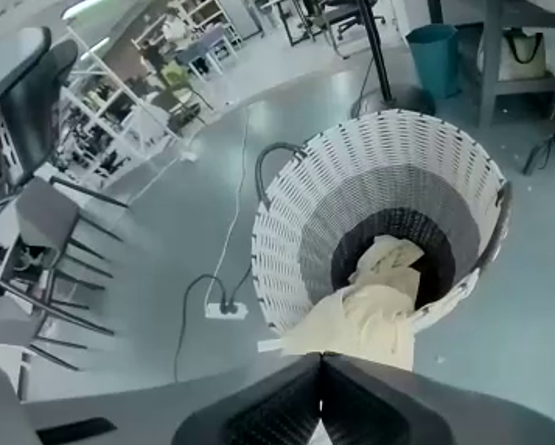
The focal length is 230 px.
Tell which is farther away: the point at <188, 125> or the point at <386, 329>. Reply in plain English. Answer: The point at <188, 125>, it's more distant.
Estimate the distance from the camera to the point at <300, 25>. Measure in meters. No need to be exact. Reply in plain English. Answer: Looks like 3.4 m.
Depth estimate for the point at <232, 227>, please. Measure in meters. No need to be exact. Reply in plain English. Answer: Depth: 1.1 m.
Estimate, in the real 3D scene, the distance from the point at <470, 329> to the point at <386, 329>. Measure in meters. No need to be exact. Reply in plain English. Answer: approx 0.5 m
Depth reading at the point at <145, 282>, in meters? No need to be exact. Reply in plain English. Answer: Approximately 1.3 m.
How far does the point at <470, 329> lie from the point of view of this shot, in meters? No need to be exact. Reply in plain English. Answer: It's roughly 0.4 m from the lens.
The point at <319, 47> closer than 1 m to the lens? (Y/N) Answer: N.
